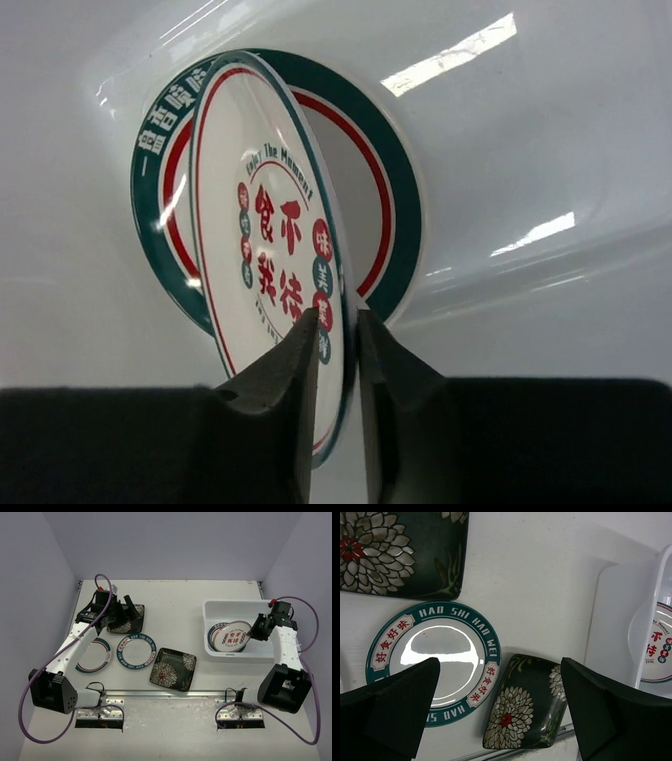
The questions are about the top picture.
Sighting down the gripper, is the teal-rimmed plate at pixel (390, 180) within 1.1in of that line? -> No.
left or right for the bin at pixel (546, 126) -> Right.
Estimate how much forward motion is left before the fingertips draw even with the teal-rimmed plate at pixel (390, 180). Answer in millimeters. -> 116mm.
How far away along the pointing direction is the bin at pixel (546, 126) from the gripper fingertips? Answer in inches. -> 4.8in.
